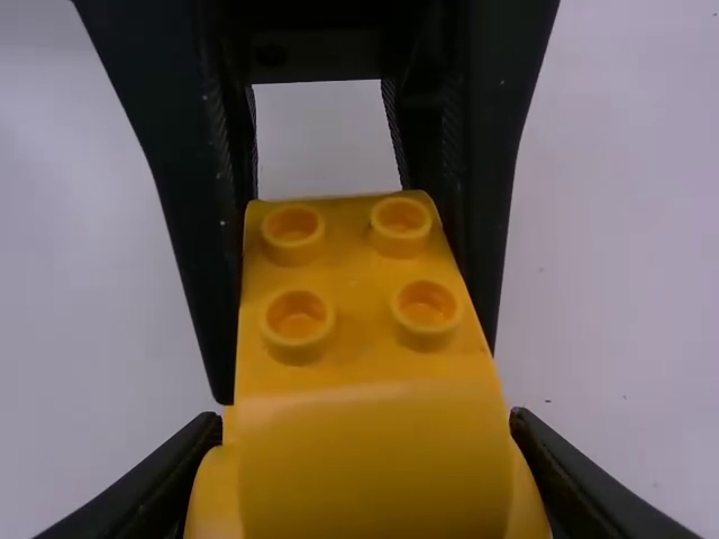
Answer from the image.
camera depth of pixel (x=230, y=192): 6.6 centimeters
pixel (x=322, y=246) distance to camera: 7.4 centimeters
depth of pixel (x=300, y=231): 7.6 centimeters
